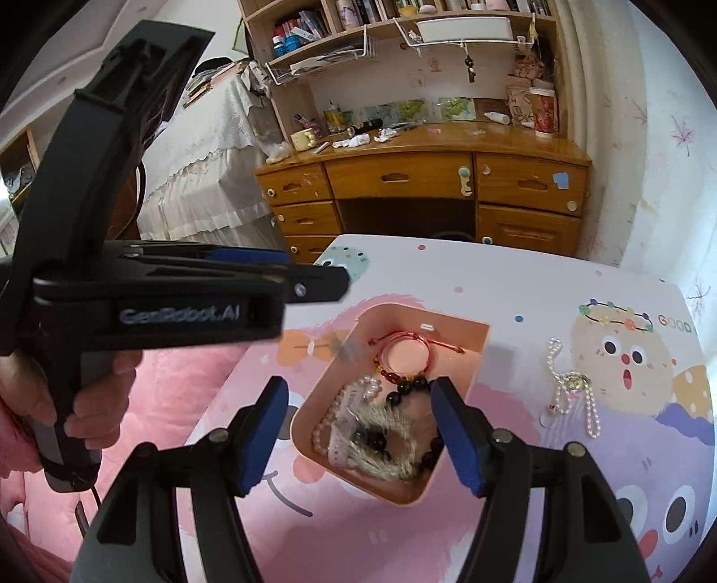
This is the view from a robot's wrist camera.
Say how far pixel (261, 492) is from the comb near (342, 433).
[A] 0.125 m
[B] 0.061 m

[A]

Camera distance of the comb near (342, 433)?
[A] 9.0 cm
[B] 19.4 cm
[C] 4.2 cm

[B]

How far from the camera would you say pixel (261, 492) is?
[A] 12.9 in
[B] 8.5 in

[B]

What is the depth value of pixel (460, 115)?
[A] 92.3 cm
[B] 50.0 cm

[A]

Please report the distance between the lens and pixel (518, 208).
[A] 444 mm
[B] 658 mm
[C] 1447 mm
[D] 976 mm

[B]

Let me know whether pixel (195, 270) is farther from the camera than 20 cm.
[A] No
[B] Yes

[A]

